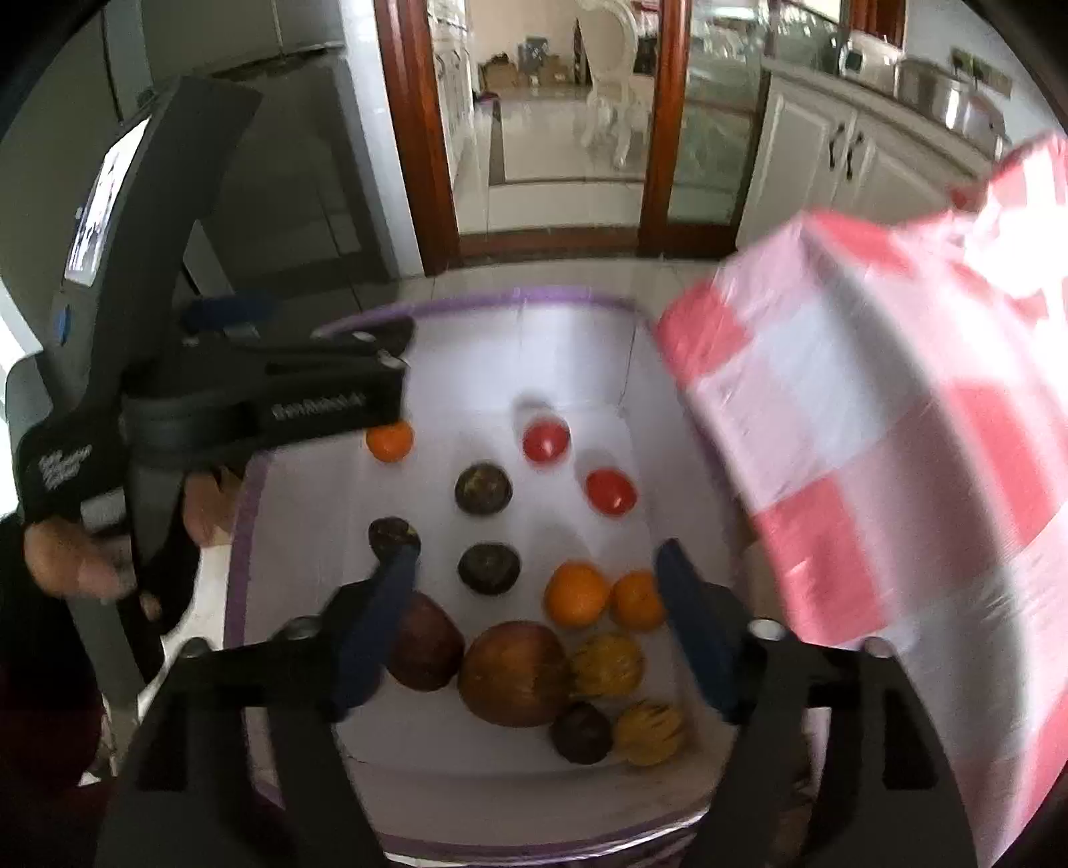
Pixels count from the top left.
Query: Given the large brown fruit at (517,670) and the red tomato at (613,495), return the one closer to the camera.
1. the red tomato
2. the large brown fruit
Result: 2. the large brown fruit
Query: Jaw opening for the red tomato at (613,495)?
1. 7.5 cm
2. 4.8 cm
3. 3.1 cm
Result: 3. 3.1 cm
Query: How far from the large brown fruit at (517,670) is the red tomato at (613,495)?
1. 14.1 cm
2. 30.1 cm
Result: 1. 14.1 cm
